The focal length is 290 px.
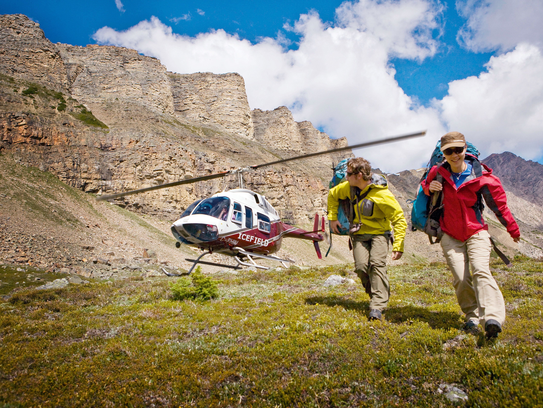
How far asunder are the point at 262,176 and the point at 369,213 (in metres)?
54.4

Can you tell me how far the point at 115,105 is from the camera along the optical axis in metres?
58.0

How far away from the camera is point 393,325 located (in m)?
4.63

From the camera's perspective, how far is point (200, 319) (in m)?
6.10

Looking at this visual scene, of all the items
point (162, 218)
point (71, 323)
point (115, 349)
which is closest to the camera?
point (115, 349)

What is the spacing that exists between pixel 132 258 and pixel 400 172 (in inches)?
1019

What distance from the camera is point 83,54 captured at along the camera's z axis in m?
71.1

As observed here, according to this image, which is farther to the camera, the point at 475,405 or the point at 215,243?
the point at 215,243

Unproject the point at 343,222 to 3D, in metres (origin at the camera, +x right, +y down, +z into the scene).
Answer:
(1.41, 0.36, 5.75)

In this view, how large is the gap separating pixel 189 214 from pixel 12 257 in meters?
18.3

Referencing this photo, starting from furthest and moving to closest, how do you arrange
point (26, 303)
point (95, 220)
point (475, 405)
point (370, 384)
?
point (95, 220) → point (26, 303) → point (370, 384) → point (475, 405)

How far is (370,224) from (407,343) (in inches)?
82.4

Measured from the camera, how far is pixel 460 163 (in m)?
4.45

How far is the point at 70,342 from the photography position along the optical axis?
494 centimetres

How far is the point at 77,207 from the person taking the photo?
3265 centimetres

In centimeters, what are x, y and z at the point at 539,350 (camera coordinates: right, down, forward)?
(293, 160, 327)

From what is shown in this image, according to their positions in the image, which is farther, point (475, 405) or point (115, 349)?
point (115, 349)

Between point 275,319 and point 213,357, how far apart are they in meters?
1.78

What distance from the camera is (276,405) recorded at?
10.0ft

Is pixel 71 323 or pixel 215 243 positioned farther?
pixel 215 243

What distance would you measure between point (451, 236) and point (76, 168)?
4506 cm

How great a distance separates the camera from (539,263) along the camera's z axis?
1013 centimetres

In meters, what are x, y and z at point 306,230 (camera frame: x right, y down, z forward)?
(7.43, 5.61, 62.69)
